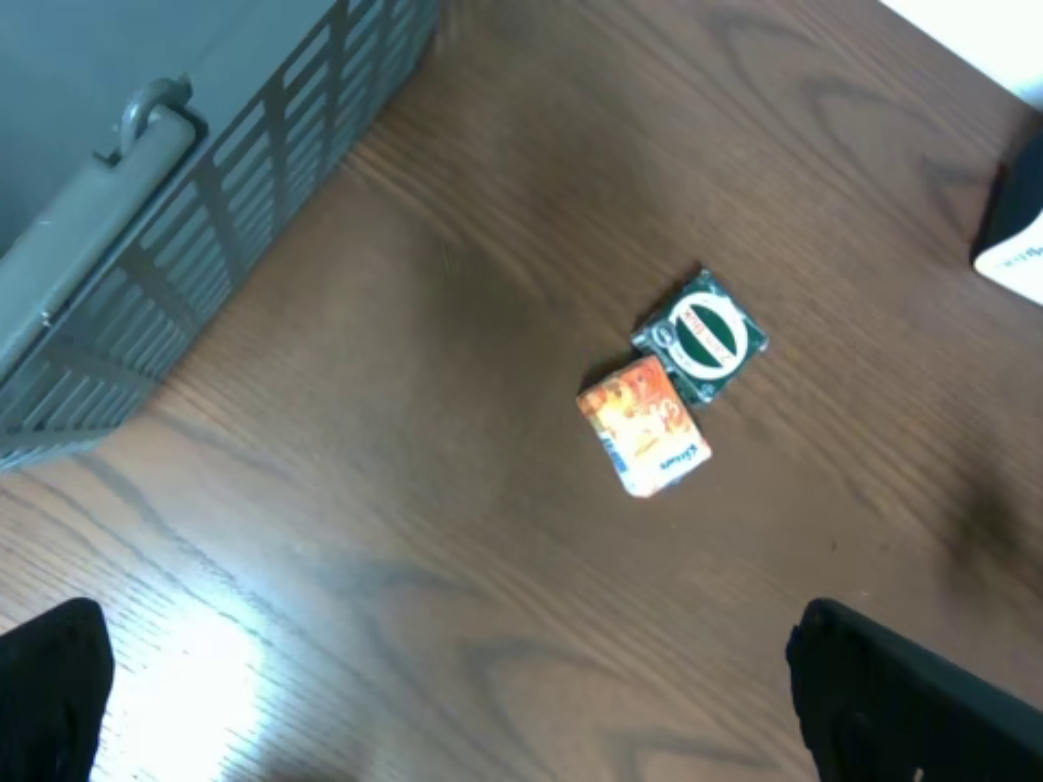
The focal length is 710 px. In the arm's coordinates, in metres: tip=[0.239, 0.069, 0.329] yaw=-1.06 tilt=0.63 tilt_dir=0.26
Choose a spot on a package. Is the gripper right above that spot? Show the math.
Package: at (635, 411)
Where the gripper would land: (345, 529)
Offset right in the picture ≈ 0.171 m
Offset up in the picture ≈ 0.072 m
Picture right, in the arm's axes = (cos(yaw), sin(yaw)) = (cos(-1.06), sin(-1.06)) = (0.489, -0.872)
Picture up, in the arm's axes = (-sin(yaw), cos(yaw)) = (0.872, 0.489)
Move = offset right × picture right + offset up × picture up = 0.171 × (0.489, -0.872) + 0.072 × (0.872, 0.489) = (0.146, -0.114) m
Goal = tip + move = (0.239, 0.069) + (0.146, -0.114) = (0.385, -0.045) m
Distance to move = √(0.146² + (-0.114)²) = 0.185 m
Lined up (within 0.02 m)? 0.185 ≥ 0.02, so no
